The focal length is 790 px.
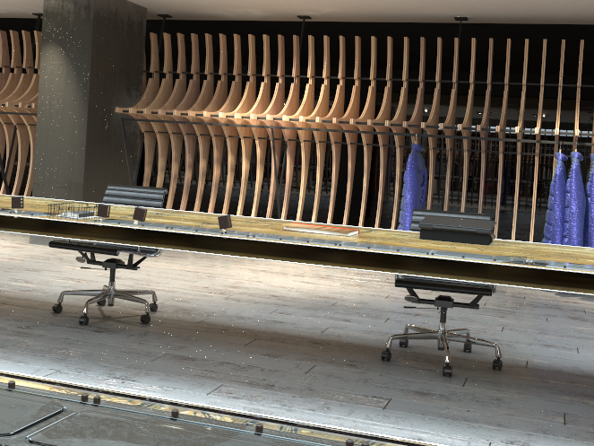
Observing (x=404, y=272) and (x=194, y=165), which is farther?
(x=194, y=165)

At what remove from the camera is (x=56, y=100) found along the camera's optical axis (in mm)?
8521

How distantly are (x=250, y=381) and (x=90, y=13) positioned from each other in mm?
5607

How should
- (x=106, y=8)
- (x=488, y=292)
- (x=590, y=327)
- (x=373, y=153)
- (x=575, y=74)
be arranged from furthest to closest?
(x=373, y=153), (x=575, y=74), (x=106, y=8), (x=590, y=327), (x=488, y=292)

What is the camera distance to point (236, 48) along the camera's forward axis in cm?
920

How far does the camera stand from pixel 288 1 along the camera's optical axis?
8352 mm

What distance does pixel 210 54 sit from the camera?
940cm

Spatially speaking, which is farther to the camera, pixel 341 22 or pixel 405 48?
pixel 341 22

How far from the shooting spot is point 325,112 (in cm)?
903

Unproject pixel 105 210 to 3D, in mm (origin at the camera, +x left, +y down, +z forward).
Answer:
(937, -63, 3905)

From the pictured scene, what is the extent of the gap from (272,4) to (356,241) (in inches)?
215

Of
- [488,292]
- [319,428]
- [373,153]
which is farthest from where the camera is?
[373,153]

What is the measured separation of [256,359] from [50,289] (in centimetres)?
238

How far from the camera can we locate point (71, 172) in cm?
852

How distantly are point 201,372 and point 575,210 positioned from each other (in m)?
4.38

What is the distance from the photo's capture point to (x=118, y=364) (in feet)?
13.7

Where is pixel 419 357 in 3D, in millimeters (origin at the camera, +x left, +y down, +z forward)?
(-724, 789, 4732)

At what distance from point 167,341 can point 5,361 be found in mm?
952

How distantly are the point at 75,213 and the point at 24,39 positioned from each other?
22.7 feet

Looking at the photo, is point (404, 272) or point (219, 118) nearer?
point (404, 272)

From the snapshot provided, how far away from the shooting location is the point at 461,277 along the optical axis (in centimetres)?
339

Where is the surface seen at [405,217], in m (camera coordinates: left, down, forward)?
(-1.05, -0.05, 7.71)

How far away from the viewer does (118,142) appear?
9057 mm
